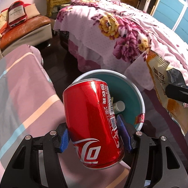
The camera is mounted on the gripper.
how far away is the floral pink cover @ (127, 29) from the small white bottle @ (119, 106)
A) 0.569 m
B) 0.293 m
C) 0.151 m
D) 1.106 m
B
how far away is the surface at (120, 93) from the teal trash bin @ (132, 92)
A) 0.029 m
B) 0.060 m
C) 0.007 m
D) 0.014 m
B
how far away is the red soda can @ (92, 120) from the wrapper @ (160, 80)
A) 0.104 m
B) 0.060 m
A
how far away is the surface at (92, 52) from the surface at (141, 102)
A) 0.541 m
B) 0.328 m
B
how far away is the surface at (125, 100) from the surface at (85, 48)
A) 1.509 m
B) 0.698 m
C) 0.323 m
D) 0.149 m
C
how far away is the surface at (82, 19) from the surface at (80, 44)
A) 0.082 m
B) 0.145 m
B
